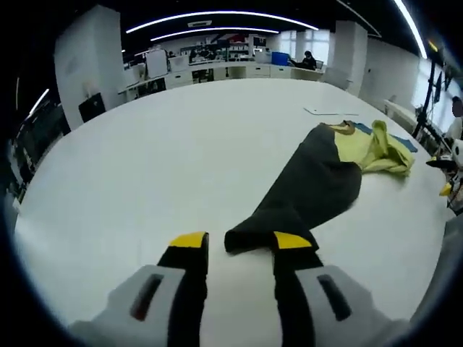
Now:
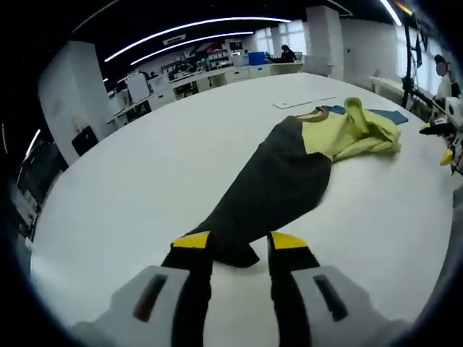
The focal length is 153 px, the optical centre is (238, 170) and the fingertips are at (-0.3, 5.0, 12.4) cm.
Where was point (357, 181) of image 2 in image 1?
[376, 195]
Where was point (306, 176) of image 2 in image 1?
[340, 183]
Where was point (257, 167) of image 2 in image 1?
[300, 165]
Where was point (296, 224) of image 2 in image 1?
[329, 224]
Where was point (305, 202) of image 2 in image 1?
[342, 205]
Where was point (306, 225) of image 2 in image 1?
[335, 226]
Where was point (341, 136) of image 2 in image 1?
[368, 152]
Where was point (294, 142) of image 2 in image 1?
[329, 149]
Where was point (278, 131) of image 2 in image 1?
[315, 135]
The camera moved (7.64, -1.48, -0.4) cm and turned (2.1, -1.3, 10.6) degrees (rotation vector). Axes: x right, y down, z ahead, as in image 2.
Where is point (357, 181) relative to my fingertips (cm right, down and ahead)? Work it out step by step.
Same point in image 1: (376, 195)
Lens distortion: too large to triangulate
Depth by eye ≈ 19.2 cm
Right of the camera ≈ 19.4 cm
Down from the camera ≈ 1.7 cm
Offset = (right, down, depth) − fingertips = (19.4, 1.7, 19.2) − (-0.3, 5.0, 12.4) = (19.7, -3.3, 6.8) cm
Between the fingers? no
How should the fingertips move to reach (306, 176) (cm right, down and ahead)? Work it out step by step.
Same point in image 1: (340, 183)
Lens distortion: too large to triangulate
Depth by eye ≈ 19.9 cm
Right of the camera ≈ 9.5 cm
Down from the camera ≈ 0.9 cm
Offset = (right, down, depth) − fingertips = (9.5, 0.9, 19.9) − (-0.3, 5.0, 12.4) = (9.8, -4.1, 7.5) cm
Between the fingers? no
